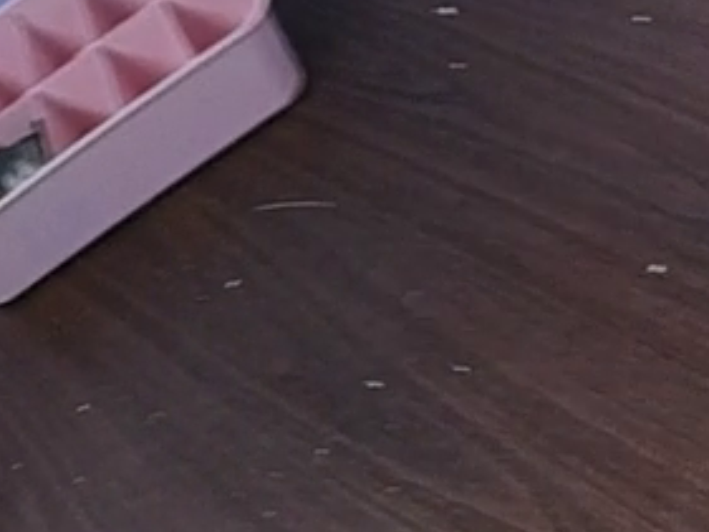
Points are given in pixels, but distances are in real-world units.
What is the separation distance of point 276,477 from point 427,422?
0.088m

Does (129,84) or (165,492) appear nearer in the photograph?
(165,492)

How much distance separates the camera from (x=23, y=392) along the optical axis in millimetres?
552

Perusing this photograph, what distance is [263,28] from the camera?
1.741 ft

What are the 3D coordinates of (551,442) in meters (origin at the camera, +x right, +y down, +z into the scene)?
(0.094, 0.087, 0.402)

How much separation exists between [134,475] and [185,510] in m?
0.044

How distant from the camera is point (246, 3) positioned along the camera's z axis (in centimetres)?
55.0

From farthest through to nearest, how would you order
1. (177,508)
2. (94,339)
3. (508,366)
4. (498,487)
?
(94,339) > (177,508) > (508,366) > (498,487)

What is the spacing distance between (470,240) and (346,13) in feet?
0.757

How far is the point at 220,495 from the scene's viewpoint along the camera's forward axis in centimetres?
45.7

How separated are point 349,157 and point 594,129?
6.15 inches

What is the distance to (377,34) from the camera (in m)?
0.590

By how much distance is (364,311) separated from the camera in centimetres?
48.1

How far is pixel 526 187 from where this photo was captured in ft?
1.567

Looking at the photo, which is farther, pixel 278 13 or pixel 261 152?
pixel 278 13

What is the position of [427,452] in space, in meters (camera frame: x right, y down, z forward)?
(0.036, 0.094, 0.424)

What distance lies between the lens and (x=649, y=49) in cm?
49.1

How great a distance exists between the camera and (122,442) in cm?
50.0

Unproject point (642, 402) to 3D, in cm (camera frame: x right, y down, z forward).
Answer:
(13.6, 6.8, 39.3)

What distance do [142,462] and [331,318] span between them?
0.142 metres

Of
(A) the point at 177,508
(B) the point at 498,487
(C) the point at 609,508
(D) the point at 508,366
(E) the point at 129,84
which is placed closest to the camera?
(C) the point at 609,508

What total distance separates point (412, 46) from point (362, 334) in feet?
0.699

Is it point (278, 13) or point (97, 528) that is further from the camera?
point (278, 13)
